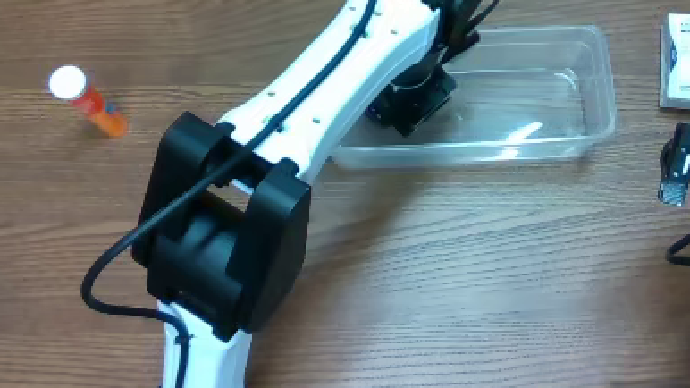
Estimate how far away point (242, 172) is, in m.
0.50
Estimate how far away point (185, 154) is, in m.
0.47
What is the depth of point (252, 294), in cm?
48.1
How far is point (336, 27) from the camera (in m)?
0.55
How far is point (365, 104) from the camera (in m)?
0.55
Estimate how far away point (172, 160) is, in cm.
47.1
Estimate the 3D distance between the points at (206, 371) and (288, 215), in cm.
18.6
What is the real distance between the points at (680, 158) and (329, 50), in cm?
30.4
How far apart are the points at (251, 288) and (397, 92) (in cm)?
29.4
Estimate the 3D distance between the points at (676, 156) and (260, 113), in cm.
34.3
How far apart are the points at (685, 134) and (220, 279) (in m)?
0.38
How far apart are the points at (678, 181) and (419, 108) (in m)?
0.24
